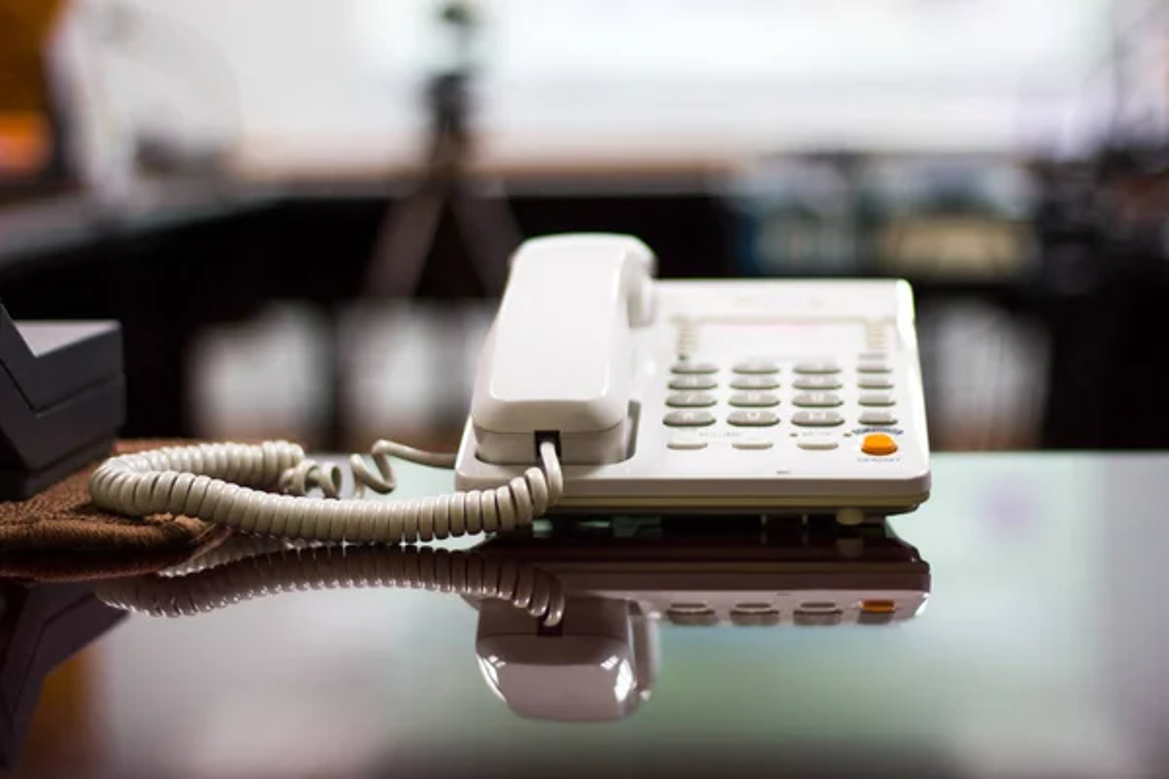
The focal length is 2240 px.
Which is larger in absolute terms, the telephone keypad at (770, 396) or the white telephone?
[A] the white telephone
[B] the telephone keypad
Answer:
A
